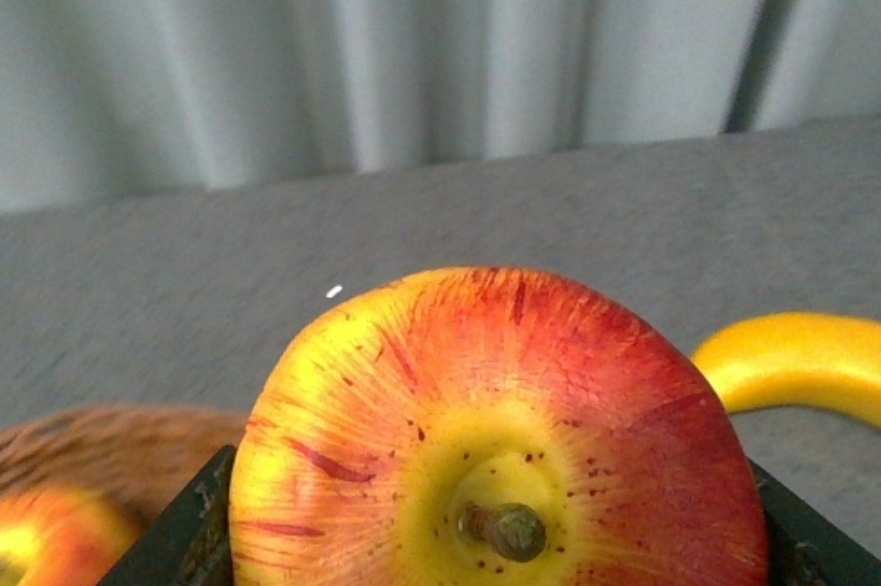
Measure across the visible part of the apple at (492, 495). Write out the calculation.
Actual size: about 6.0 cm
Edge pixels: (231, 495), (757, 495)
Size in the image = 757 - 231 = 526 px
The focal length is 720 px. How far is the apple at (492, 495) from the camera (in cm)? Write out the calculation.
Depth = focal length * actual size / size in the image = 720 * 6.0 / 526 = 8.2 cm
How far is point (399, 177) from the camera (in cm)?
47.6
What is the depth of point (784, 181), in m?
0.448
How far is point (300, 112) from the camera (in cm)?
47.0
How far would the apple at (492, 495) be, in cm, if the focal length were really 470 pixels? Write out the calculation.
Depth = focal length * actual size / size in the image = 470 * 6.0 / 526 = 5.4 cm
